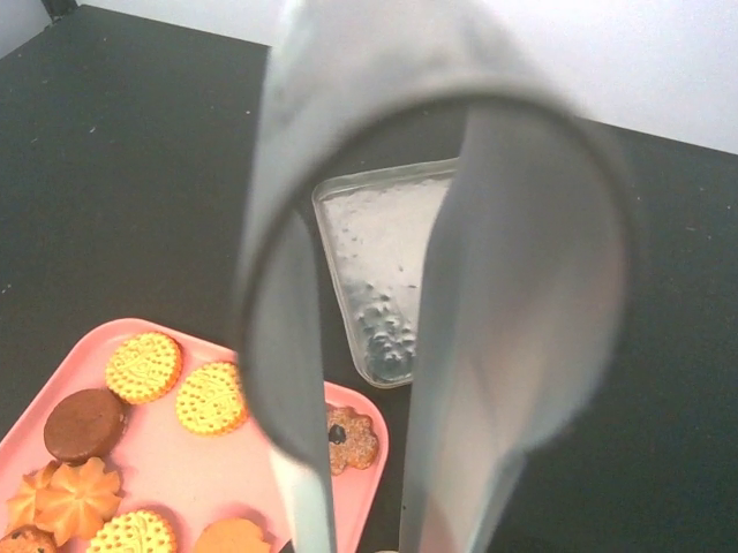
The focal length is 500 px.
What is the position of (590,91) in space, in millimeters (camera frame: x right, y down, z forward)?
(219, -182, 491)

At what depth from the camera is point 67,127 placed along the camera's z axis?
1.608 ft

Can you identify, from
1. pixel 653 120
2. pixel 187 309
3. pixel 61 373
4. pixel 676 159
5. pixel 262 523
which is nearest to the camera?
pixel 262 523

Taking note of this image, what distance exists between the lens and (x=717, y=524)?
272 millimetres

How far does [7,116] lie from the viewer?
50.3 centimetres

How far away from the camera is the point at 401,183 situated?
0.424 metres

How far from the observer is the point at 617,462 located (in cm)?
29.3

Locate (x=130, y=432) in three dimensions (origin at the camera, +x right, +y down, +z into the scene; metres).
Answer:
(-0.147, 0.096, 0.305)

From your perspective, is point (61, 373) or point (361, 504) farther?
point (61, 373)

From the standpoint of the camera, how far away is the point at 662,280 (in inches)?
14.48

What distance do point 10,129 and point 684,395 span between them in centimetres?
62.6

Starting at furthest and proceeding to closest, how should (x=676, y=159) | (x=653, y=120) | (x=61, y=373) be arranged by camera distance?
(x=653, y=120) → (x=676, y=159) → (x=61, y=373)

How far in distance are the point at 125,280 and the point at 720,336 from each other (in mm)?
429

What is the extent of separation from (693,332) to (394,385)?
0.210 meters

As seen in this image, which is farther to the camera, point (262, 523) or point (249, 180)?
point (249, 180)

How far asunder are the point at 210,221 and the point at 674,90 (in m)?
0.433

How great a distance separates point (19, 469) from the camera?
293mm

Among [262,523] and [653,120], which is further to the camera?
[653,120]

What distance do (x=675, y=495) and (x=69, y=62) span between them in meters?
0.692

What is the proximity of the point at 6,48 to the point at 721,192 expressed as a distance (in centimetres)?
82.1

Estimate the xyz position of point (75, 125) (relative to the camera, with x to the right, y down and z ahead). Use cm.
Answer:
(-29.2, -15.1, 49.2)

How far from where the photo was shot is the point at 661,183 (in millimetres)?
427

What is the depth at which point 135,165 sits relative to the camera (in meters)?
0.454
